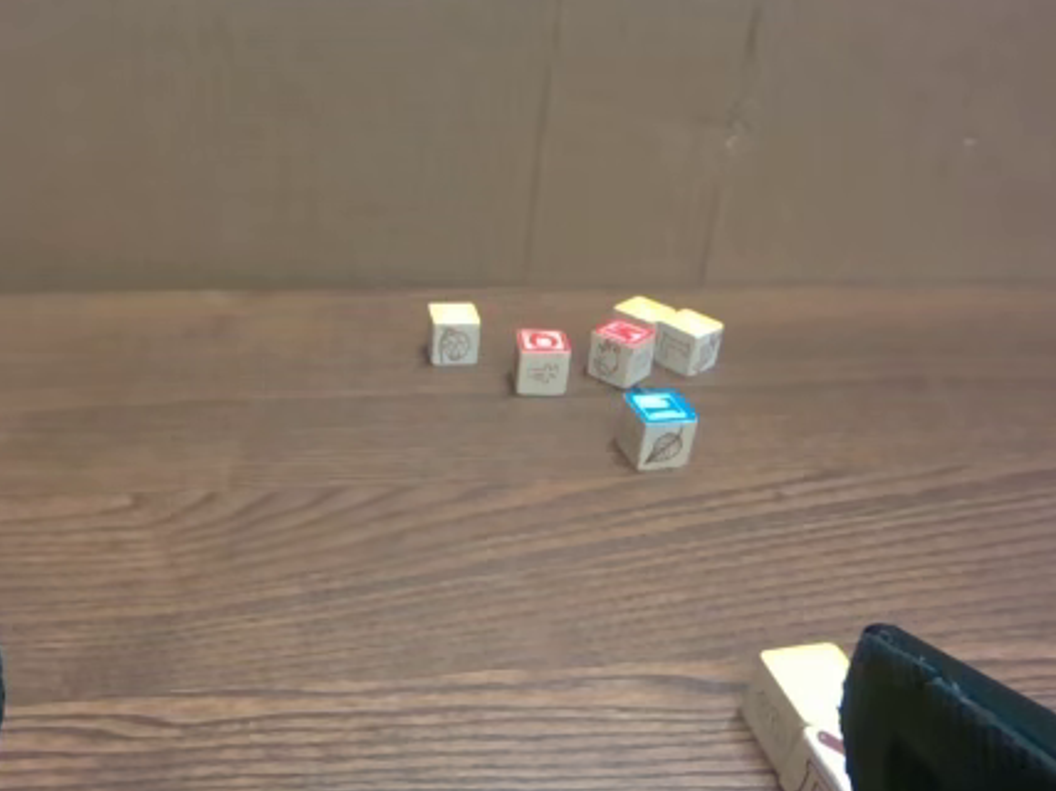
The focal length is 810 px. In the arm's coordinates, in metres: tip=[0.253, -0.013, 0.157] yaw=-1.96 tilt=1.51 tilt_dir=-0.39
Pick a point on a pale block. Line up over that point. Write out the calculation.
Pale block: pixel (659, 423)
Going straight down, the gripper lands: below the picture
Offset right in the picture ≈ 0.130 m
Offset up in the picture ≈ 0.279 m
Picture right, in the arm's axes = (cos(yaw), sin(yaw)) = (cos(-1.96), sin(-1.96)) = (-0.379, -0.925)
Picture up, in the arm's axes = (-sin(yaw), cos(yaw)) = (0.925, -0.379)
Move = offset right · picture right + offset up · picture up = 0.130 · (-0.379, -0.925) + 0.279 · (0.925, -0.379) = (0.209, -0.226) m
New position = tip + move = (0.253, -0.013) + (0.209, -0.226) = (0.462, -0.239) m
Length of the move = √(0.209² + (-0.226)²) = 0.308 m
Already lined up (within 0.02 m)? 0.308 ≥ 0.02, so no
